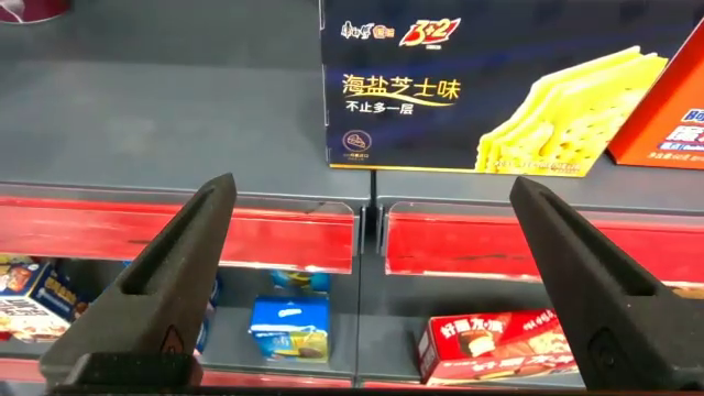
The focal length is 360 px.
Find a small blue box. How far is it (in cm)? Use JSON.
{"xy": [289, 326], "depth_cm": 44.1}
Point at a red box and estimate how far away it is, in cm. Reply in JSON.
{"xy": [480, 347], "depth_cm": 43.9}
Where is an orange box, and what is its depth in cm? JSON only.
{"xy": [658, 141], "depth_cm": 20.9}
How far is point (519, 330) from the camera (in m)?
0.449
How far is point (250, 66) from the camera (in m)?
0.300
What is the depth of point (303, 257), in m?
0.226
